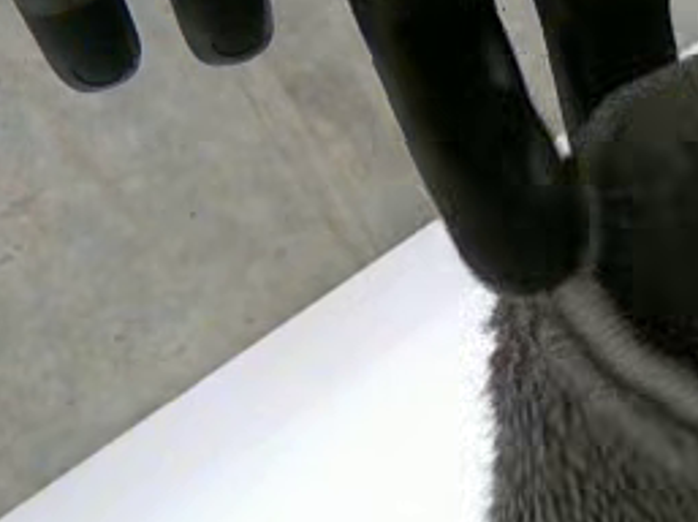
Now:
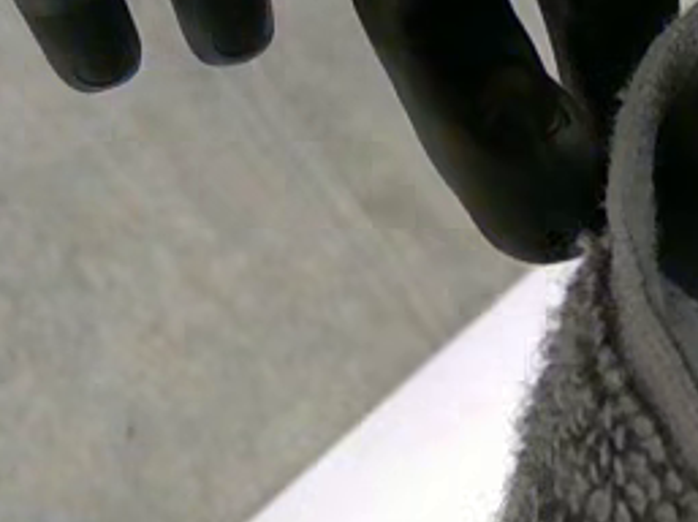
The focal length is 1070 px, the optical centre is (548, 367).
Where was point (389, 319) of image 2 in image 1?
[306, 224]
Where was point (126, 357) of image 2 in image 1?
out of view
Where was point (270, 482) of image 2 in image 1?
[147, 394]
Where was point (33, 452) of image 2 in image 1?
out of view
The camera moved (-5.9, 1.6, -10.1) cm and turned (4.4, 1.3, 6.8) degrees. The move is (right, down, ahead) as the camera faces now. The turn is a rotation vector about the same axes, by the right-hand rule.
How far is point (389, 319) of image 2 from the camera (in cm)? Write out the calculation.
In image 1: (306, 224)
Lens distortion: small
With the camera's turn undone = (306, 224) rotated by (-4.4, -1.3, -6.8) degrees = (272, 337)
Parallax in x = 272 - 389 = -117 px
Pixels from centre = 272 - 548 = -276 px
Depth = (focal length × move right - pixels from centre × move ahead) / parallax = (1070 × (-5.9) - (-276) × (-10.1)) / (-117) = (-6313 - 2787.6) / (-117) = -9100.6 / (-117) = 77.8 cm
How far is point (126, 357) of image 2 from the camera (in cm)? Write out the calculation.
In image 1: out of view, so can't triangulate
Depth by eye ≈ 69.4 cm
